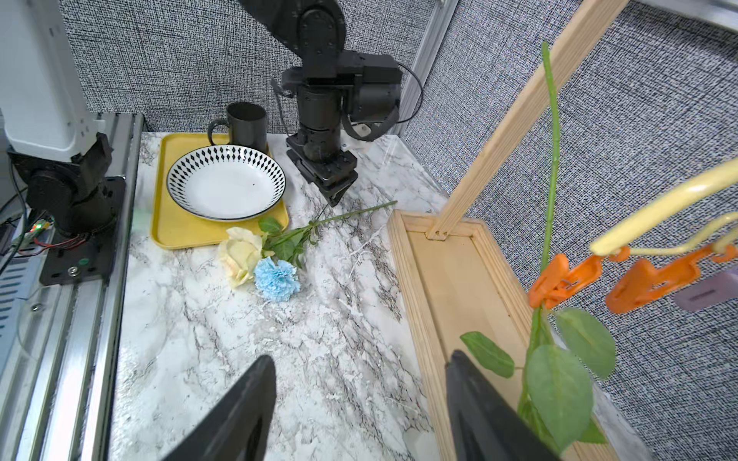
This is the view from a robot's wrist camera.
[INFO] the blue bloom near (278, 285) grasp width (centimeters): 6.3
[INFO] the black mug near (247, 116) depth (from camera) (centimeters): 60.2
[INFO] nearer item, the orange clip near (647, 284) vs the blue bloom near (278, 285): orange clip
